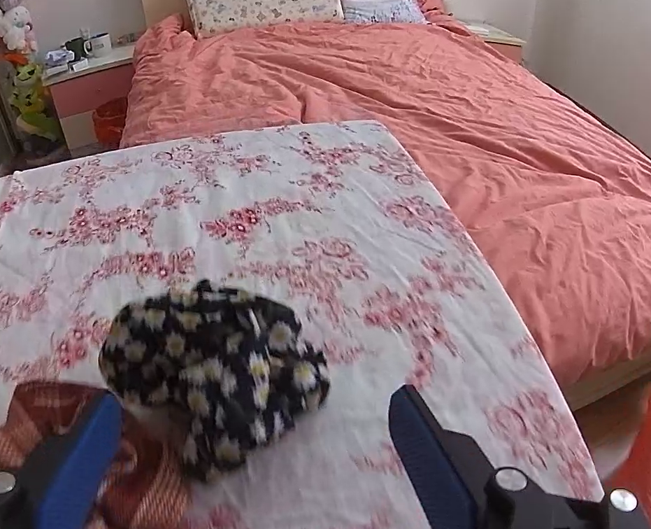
What's the camera-distance offset of pixel x=85, y=147 beyond pixel x=105, y=297 in cm?
=> approx. 147.7 cm
Distance of pixel x=267, y=450 from the lens in cm?
=> approx. 15.3 cm
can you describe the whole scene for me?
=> it's a bedroom with a table in front, covered in a white cloth with reddish flowers, and a black daisy-print fabric item and a reddish-brown checked cloth are on it. two dark gripper fingers with blue inner sides come in from the bottom. behind the table there's a bed with coral bedding and patterned pillows, plus a nightstand with cups and some plush toys off to the left.
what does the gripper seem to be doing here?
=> it looks like it's handling the pieces of fabric on the table, maybe to pick up or sort them.
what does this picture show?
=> a gripper is reaching over a table with a floral cover, where some crumpled fabric lies, with a bed behind it.
Need depth of the point at x=218, y=371 from the camera. Measure in cm.
=> approx. 12.2 cm
Could you figure out which of the coral quilt at x=435, y=112 and the point at x=127, y=504 is farther away?
=> the coral quilt
